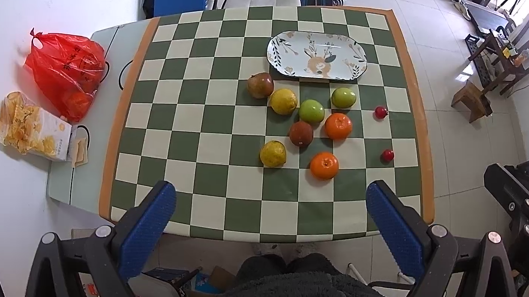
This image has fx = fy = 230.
Q1. If both were equally far from the lens, would the green apple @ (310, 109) block more of the view behind it than the patterned oval plate @ (296, 53)?
(A) yes (B) no
A1. B

Q2. Which of the green apple or the patterned oval plate @ (296, 53) would a compact lightbox less easily hold for photographing?
(A) the patterned oval plate (B) the green apple
A2. A

